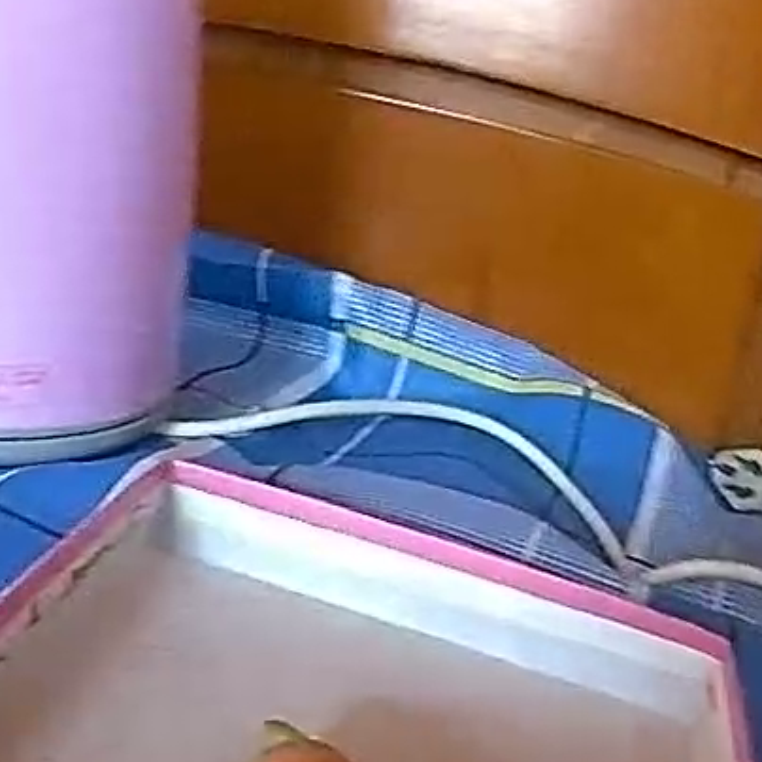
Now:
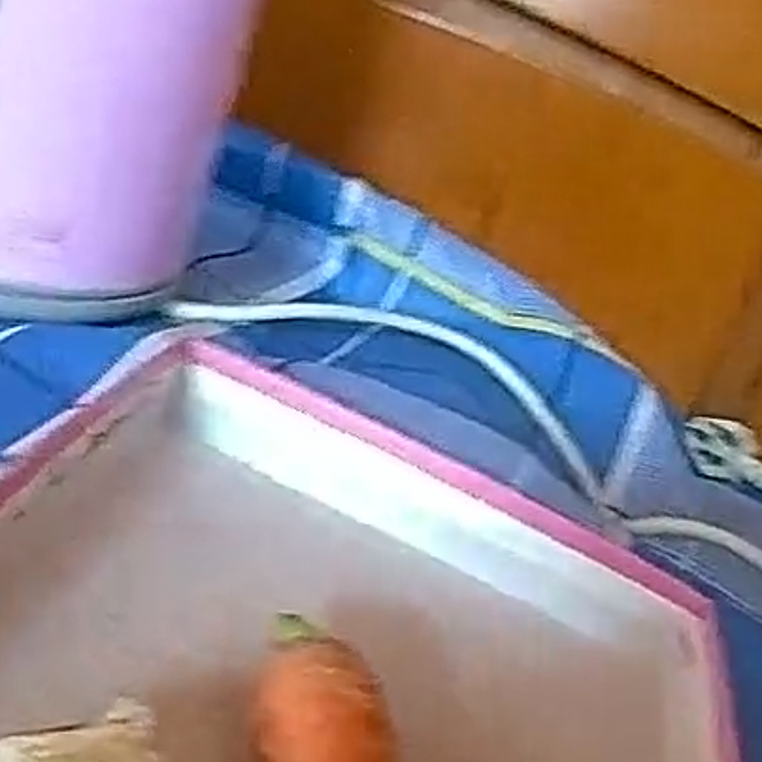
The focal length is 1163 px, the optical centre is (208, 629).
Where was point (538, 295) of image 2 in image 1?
[543, 358]
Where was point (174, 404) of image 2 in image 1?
[162, 526]
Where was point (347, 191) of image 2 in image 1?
[337, 285]
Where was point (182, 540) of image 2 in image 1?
[174, 659]
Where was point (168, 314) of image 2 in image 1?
[165, 436]
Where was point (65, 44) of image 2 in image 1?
[10, 189]
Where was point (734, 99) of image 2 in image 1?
[699, 123]
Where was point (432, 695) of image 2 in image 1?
out of view
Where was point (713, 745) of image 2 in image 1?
out of view
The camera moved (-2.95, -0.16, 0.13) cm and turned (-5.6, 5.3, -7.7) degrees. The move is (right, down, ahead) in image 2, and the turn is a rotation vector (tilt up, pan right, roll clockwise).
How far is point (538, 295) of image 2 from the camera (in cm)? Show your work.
Same point in image 1: (543, 358)
Lens distortion: too large to triangulate
Estimated depth ≈ 53.1 cm
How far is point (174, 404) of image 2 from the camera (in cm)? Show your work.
Same point in image 1: (162, 526)
Lens distortion: small
Without the rotation = (162, 526) rotated by (5.6, -5.3, 7.7) degrees = (75, 396)
Disparity in x = 75 − 174 = -99 px
Pixels from centre = 75 − 208 = -133 px
Depth = (focal length × move right − pixels from centre × move ahead) / disparity = (1163 × (-2.95) − (-133) × 0.13) / (-99) = (-3430.85 − (-17.29)) / (-99) = -3413.56 / (-99) = 34.5 cm
